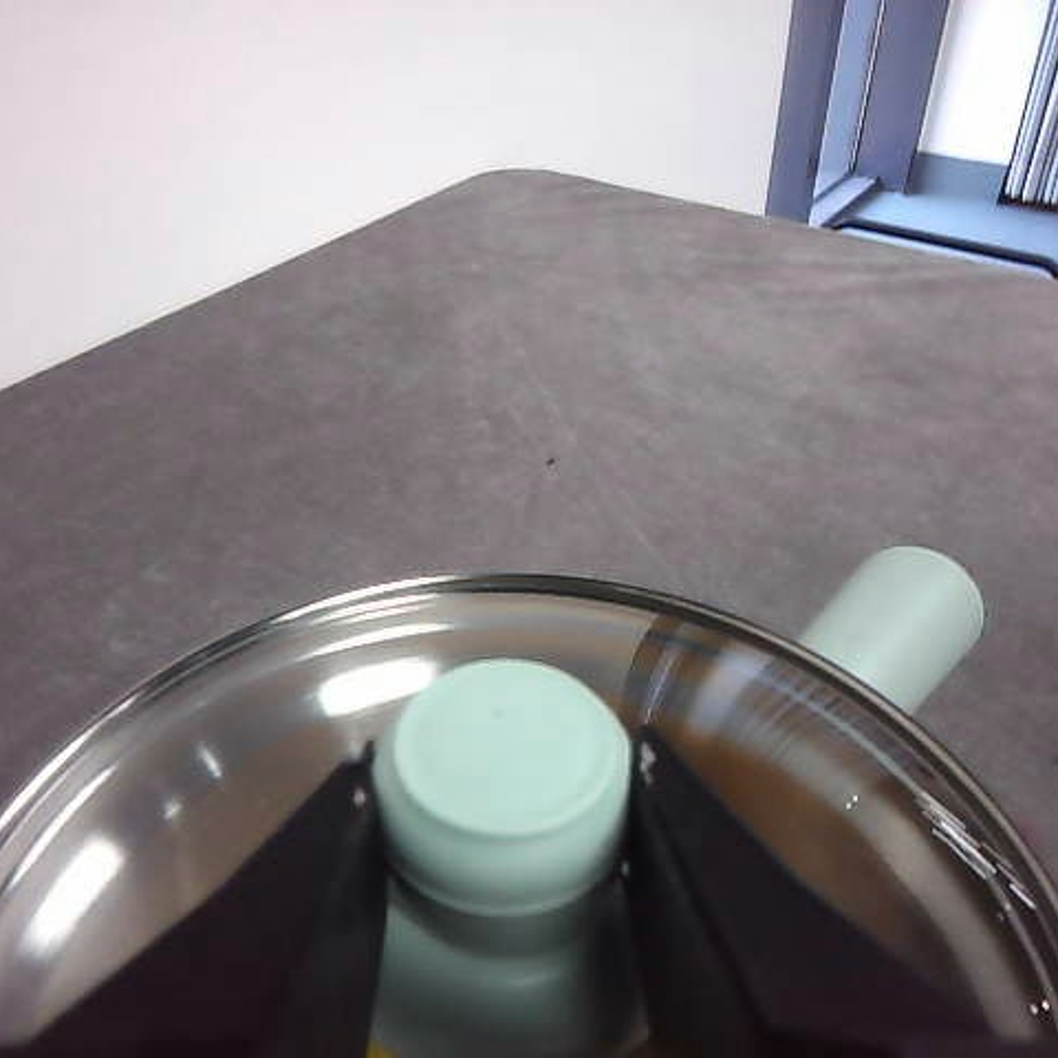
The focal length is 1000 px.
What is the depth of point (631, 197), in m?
0.789
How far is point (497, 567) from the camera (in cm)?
43.1
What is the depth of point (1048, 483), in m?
0.475
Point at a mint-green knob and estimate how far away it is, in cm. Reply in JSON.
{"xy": [501, 765], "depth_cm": 10.2}
